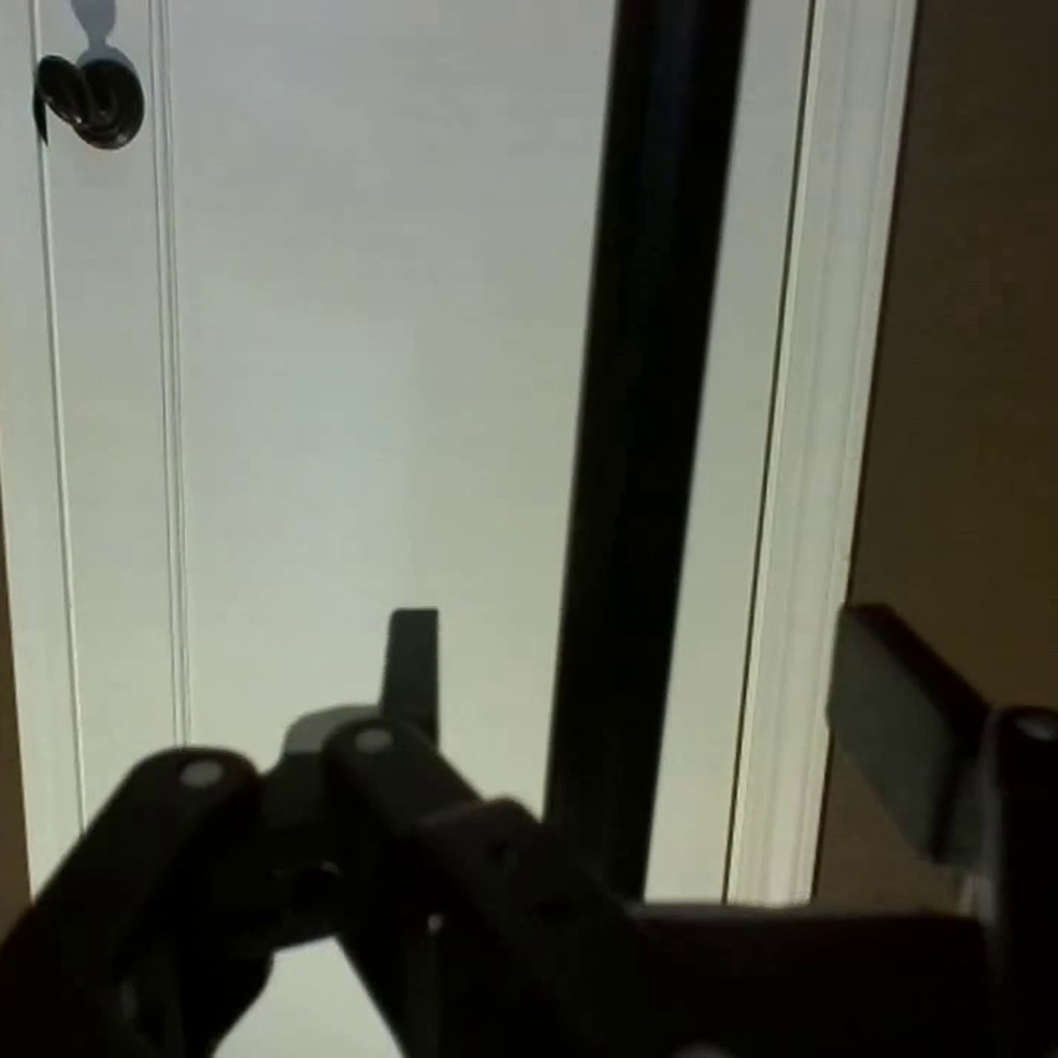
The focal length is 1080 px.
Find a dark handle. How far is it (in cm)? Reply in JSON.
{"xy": [88, 100], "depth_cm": 84.5}
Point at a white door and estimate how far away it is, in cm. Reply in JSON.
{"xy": [379, 369], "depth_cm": 84.9}
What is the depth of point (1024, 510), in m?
0.747
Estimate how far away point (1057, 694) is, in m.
0.767
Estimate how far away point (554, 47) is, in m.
0.760
